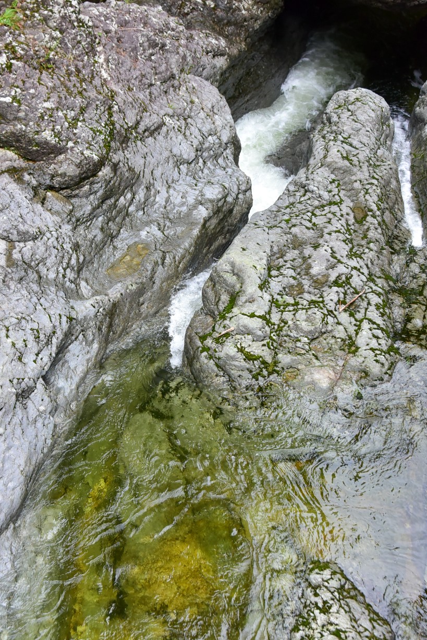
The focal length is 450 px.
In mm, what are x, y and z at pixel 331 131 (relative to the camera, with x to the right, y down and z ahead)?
(1474, -2354, 5727)

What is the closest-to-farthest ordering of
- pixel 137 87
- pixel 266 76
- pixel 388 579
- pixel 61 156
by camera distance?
1. pixel 388 579
2. pixel 61 156
3. pixel 137 87
4. pixel 266 76

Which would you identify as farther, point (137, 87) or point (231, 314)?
point (137, 87)

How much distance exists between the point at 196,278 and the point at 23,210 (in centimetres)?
204

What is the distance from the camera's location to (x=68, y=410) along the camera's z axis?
152 inches

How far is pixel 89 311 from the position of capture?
4.07 metres

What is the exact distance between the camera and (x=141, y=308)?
4.68 m

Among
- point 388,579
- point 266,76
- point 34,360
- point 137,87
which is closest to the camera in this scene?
point 388,579

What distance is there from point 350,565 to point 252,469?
0.96 metres

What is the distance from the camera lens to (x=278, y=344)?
13.0 ft

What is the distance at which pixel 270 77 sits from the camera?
8040mm

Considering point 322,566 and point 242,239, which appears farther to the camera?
point 242,239

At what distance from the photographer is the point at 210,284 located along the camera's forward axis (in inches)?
172

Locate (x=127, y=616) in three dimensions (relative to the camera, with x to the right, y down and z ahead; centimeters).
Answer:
(-59, 205, 300)

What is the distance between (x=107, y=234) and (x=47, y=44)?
6.13ft

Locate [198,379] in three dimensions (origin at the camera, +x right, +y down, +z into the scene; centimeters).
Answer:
(-14, 55, 409)

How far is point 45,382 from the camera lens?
12.3 feet

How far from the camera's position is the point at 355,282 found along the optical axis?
14.1 ft

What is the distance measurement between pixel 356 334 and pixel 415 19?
332 inches

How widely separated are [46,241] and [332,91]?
6519 mm

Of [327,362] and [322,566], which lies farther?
[327,362]

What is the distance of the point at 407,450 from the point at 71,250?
3.42 m

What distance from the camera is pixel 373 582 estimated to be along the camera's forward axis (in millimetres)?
2994
